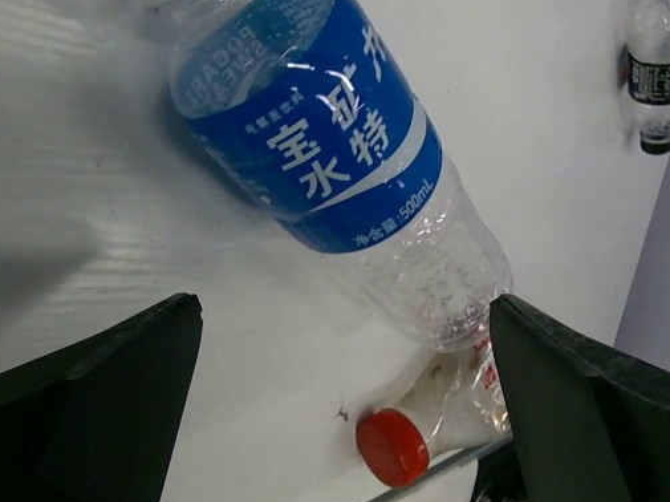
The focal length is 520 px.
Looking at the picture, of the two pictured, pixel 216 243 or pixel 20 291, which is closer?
pixel 20 291

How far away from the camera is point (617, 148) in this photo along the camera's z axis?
0.469m

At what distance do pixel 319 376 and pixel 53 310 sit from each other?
0.421ft

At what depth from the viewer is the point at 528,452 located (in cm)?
11.7

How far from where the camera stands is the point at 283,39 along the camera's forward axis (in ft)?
0.413

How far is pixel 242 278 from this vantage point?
20.3cm

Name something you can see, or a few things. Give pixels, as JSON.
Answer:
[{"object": "clear ribbed bottle", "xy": [323, 136]}]

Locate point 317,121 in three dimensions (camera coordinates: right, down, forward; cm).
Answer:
(-0.4, -3.3, 13.4)

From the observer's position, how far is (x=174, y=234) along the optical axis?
178 mm

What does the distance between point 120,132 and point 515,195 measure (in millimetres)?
266

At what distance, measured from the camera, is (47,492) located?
0.083 metres

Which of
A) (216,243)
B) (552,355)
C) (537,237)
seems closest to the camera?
(552,355)

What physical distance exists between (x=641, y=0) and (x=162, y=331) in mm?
440

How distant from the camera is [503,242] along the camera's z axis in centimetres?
35.3

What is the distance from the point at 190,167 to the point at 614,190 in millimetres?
460

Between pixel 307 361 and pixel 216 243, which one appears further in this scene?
pixel 307 361

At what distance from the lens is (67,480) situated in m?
0.088

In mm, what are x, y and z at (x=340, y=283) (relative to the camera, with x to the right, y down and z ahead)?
(3, 15, 244)
